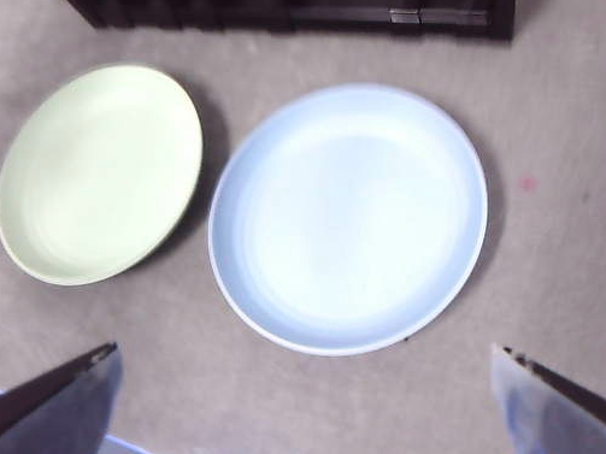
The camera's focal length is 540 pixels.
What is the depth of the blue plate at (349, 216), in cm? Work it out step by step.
Real size ≈ 20.3 cm
Edge pixels: (245, 322), (451, 117)
Apparent size = sqrt((451 - 245)^2 + (322 - 117)^2) = 291 px
Depth = focal length * real size / apparent size = 540 * 20.3 / 291 = 37.7 cm
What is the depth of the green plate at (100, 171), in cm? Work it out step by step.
Real size ≈ 19.9 cm
Edge pixels: (14, 261), (185, 90)
Apparent size = sqrt((185 - 14)^2 + (261 - 90)^2) = 242 px
Depth = focal length * real size / apparent size = 540 * 19.9 / 242 = 44.4 cm
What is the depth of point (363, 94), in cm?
40.4
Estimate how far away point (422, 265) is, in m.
0.37
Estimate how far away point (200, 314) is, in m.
0.41
